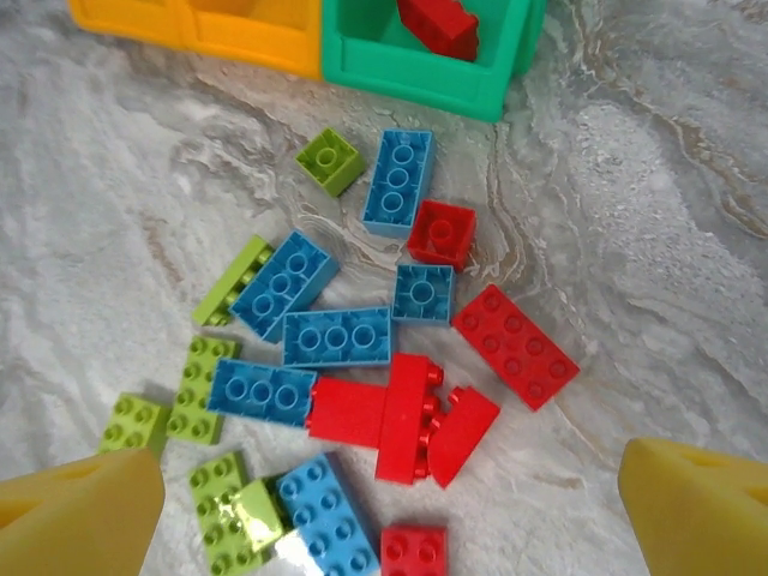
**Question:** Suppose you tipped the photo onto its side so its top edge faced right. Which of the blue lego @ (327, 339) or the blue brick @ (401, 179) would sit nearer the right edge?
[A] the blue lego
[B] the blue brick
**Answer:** B

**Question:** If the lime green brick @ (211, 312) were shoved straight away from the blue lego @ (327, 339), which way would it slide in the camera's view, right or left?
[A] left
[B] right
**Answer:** A

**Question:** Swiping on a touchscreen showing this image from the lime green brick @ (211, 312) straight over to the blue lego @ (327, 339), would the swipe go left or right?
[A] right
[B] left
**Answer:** A

